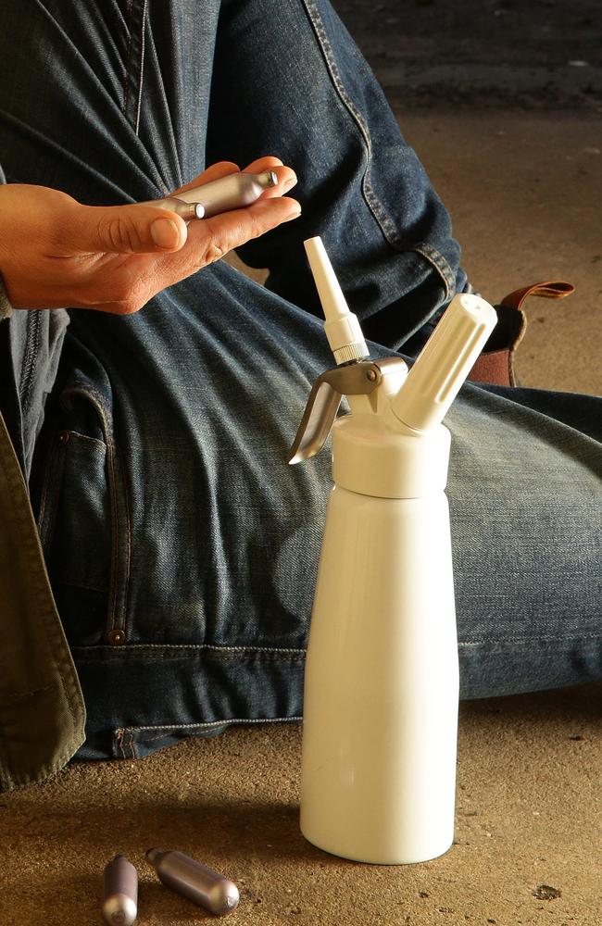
Whats the length of the white dispenser bottle body at pixel x=382, y=682
Give it in millimetres. No need to be exact.

175

Whats the length of the silver gas canister in hand at pixel x=218, y=195
Give it in millimetres. No need to be exact.

68

Looking at the silver gas canister in hand at pixel x=218, y=195, how wide is it? Give it in millimetres. No need to be exact.

16

How wide is the dispenser lever at pixel x=331, y=405, so I know how far to open the claw? Give it in millimetres. No need to be exact.

17

50 mm wide hole, the white dispenser bottle body at pixel x=382, y=682 pass or not
Reply YES or NO.

NO

Measure the white dispenser bottle body at pixel x=382, y=682 to the silver gas canister in hand at pixel x=218, y=195, straight line. Give it in millimetres. No need to be exact.

252

